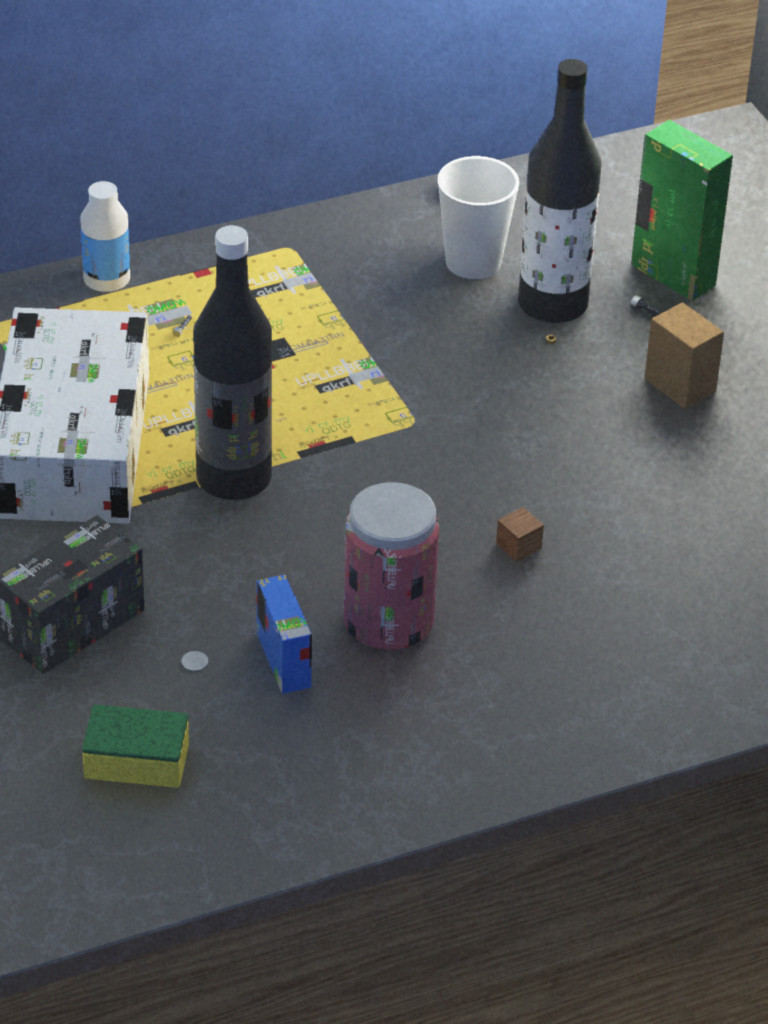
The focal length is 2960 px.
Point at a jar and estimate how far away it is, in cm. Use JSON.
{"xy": [390, 566], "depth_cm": 271.8}
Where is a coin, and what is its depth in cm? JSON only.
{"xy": [194, 661], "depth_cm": 277.9}
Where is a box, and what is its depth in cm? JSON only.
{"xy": [72, 414], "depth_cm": 290.6}
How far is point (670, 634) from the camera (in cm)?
282.5
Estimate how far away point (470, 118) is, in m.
3.67
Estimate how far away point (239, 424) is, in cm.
288.0
